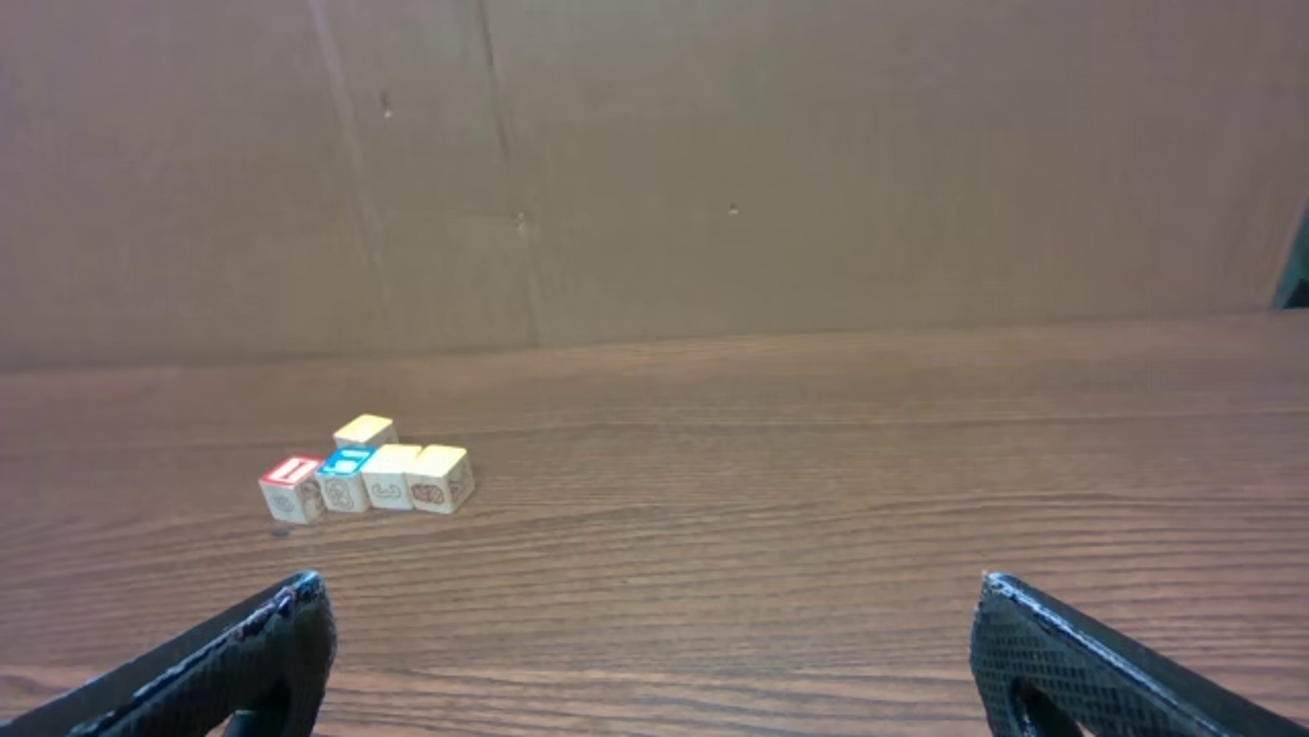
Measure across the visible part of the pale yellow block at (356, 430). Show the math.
Physical size ≈ 4.1 cm
Endpoints: (336, 432), (393, 428)
Size in pixels = sqrt((393 - 336)^2 + (432 - 428)^2) = 57 px
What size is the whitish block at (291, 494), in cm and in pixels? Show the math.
Physical size ≈ 4.1 cm
Endpoints: (291, 457), (291, 521)
Size in pixels = 521 - 457 = 64 px
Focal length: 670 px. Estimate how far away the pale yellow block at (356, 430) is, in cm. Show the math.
Distance = focal length * physical size / size in pixels = 670 * 4.1 / 57 = 48.2 cm
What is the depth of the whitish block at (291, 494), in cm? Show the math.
Distance = focal length * physical size / size in pixels = 670 * 4.1 / 64 = 42.9 cm
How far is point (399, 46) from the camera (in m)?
0.542
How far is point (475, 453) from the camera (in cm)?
48.4
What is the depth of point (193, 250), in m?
0.646
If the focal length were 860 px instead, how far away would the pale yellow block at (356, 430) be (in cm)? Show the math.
Distance = focal length * physical size / size in pixels = 860 * 4.1 / 57 = 61.9 cm
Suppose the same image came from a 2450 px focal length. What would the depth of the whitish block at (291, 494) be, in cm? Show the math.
Distance = focal length * physical size / size in pixels = 2450 * 4.1 / 64 = 157.0 cm
